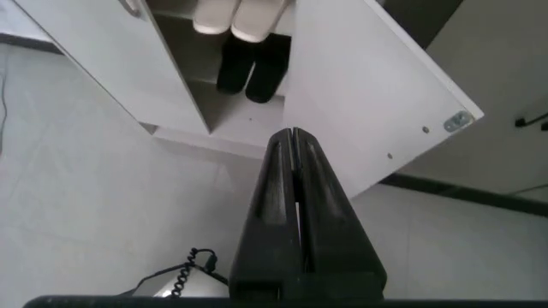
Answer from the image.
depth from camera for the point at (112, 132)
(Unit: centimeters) about 119.0 cm
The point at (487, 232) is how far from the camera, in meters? about 1.075 m
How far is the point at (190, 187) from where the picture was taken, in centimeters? about 112.0 cm
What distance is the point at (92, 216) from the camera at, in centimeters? about 109.6 cm
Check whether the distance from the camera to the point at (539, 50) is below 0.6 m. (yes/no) yes
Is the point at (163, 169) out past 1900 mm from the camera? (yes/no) no
